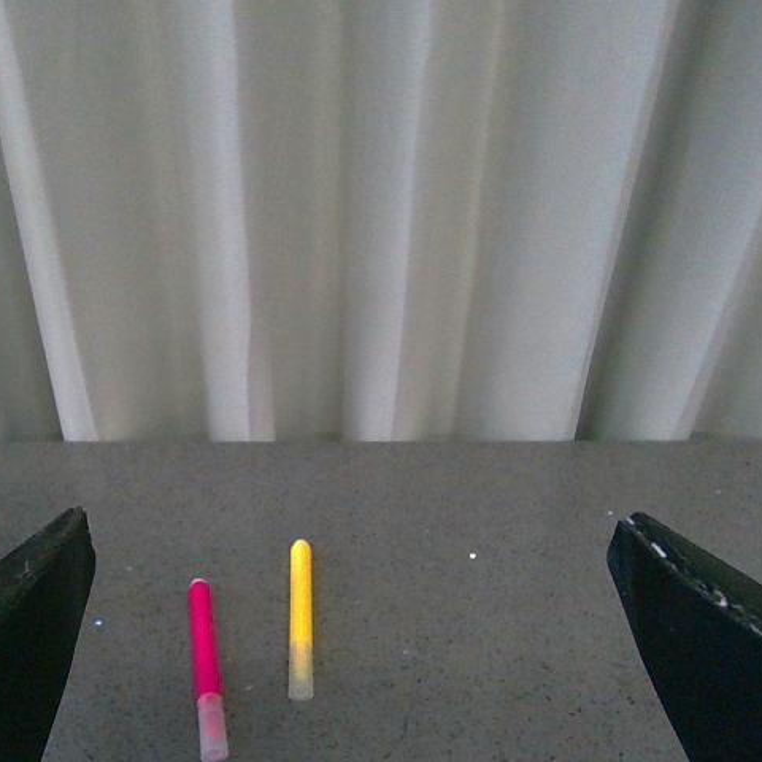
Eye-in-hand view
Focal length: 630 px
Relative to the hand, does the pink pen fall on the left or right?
left

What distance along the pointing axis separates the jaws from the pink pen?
roughly 23.9 cm

